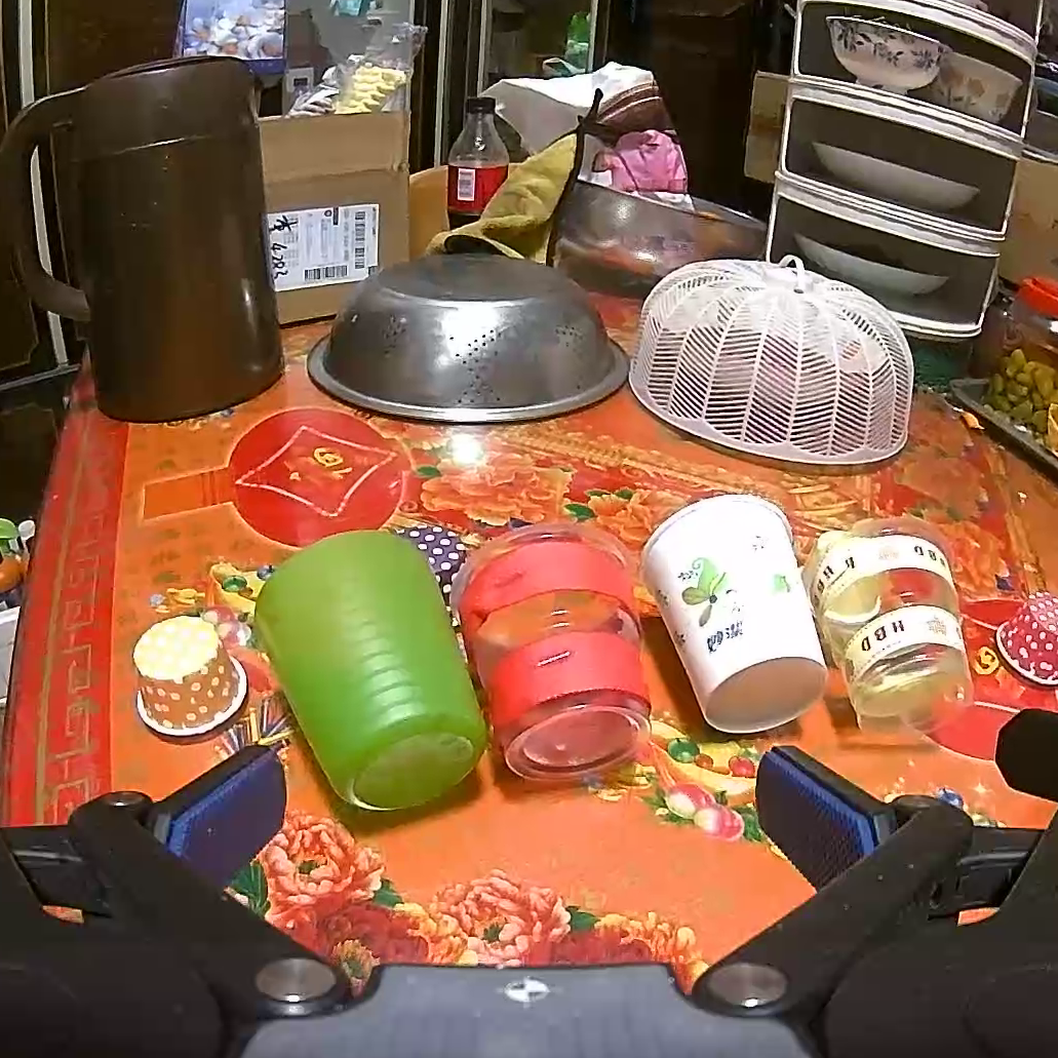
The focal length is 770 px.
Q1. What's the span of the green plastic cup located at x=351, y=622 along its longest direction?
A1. 9.9 centimetres

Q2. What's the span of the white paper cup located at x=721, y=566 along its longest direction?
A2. 9.9 centimetres

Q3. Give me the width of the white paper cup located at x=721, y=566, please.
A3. 5.7 centimetres

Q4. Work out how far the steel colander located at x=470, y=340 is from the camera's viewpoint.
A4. 51.2 centimetres

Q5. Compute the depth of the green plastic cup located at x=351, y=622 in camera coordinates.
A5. 25.2 centimetres

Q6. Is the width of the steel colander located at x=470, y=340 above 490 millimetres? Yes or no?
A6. no

